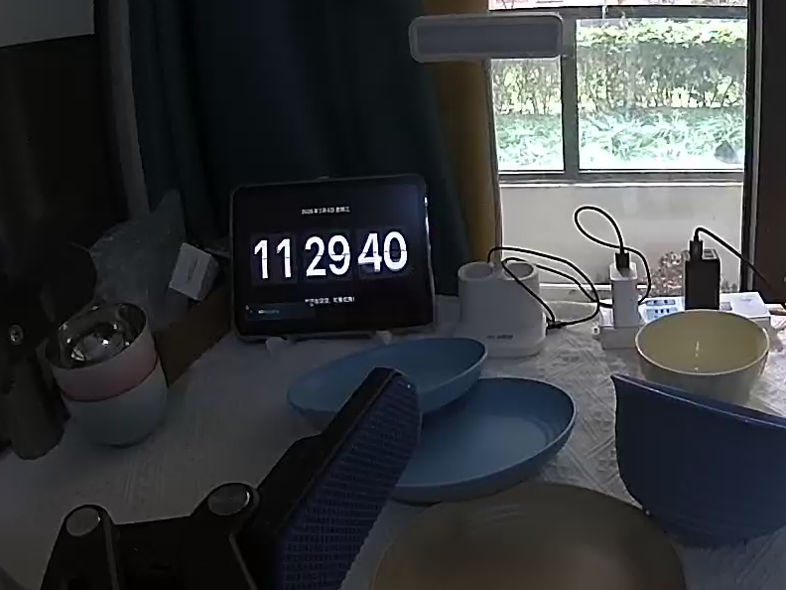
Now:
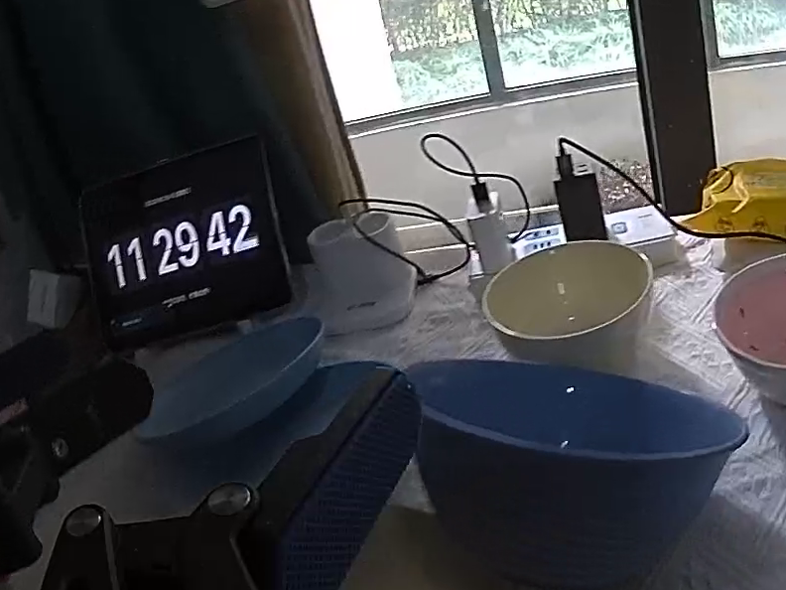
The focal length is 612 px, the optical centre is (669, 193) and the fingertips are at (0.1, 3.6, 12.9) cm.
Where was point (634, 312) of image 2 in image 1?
[757, 365]
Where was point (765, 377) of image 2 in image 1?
out of view
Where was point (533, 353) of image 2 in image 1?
[681, 385]
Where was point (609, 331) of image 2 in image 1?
[740, 376]
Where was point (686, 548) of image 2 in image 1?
out of view
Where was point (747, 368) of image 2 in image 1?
out of view
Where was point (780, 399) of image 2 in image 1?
out of view
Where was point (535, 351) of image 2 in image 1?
[682, 383]
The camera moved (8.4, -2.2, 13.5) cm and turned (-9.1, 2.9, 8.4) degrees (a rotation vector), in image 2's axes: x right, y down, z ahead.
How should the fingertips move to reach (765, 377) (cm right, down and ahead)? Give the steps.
Match in image 1: out of view, so can't triangulate
Depth by eye ≈ 32.7 cm
Right of the camera ≈ 5.3 cm
Down from the camera ≈ 10.3 cm
Offset = (right, down, depth) - fingertips = (5.3, 10.3, 32.7) - (0.1, 3.6, 12.9) = (5.2, 6.7, 19.8) cm
Is that point where the fingertips would close? no
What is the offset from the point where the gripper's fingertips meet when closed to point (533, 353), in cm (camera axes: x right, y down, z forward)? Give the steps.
Match in image 1: (681, 385)
Lens distortion: small
With the camera's turn undone = (681, 385) rotated by (9.1, -2.9, -8.4) degrees = (670, 281)
Disparity in x = 670 - 533 = 137 px
Pixels from centre = 670 - 669 = 1 px
Depth = (focal length · move right - pixels from centre · move ahead) / disparity = (612 · 8.4 - 1 · 13.5) / 137 = (5140.8 - 13.5) / 137 = 5127.3 / 137 = 37.4 cm
Right of the camera ≈ -8.7 cm
Down from the camera ≈ 10.2 cm
Offset = (right, down, depth) - fingertips = (-8.7, 10.2, 37.4) - (0.1, 3.6, 12.9) = (-8.8, 6.6, 24.5) cm
Is that point where the fingertips would close? no
